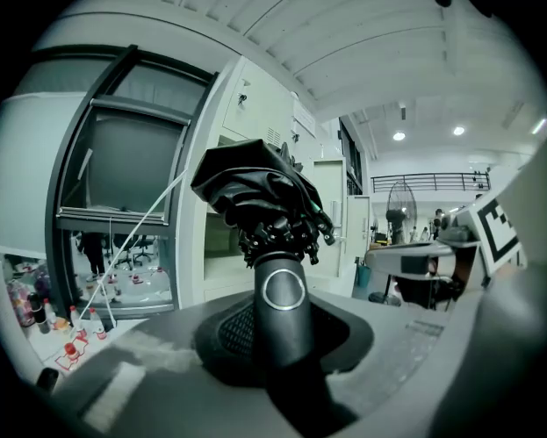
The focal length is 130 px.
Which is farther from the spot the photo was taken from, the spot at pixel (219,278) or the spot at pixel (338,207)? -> the spot at pixel (338,207)
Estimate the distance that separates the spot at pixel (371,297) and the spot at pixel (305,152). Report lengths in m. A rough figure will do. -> around 1.67 m
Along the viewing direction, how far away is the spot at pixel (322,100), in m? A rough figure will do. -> around 1.23 m
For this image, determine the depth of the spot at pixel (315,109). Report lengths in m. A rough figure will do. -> around 1.28 m
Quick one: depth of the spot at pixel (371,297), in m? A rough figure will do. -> around 1.18 m
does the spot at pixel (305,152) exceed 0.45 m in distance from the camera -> yep
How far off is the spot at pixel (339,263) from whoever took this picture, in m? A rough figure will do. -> around 0.38 m
